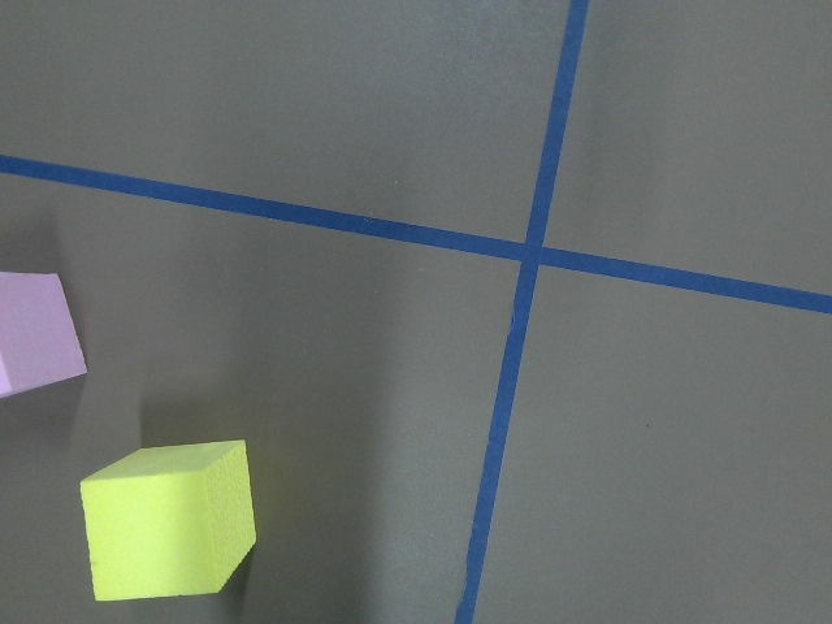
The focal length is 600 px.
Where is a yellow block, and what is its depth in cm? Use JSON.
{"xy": [168, 519], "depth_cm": 28.5}
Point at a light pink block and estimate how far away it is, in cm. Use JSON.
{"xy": [37, 330], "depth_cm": 31.7}
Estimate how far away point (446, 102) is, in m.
0.34
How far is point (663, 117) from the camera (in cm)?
33.7
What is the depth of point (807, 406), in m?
0.34
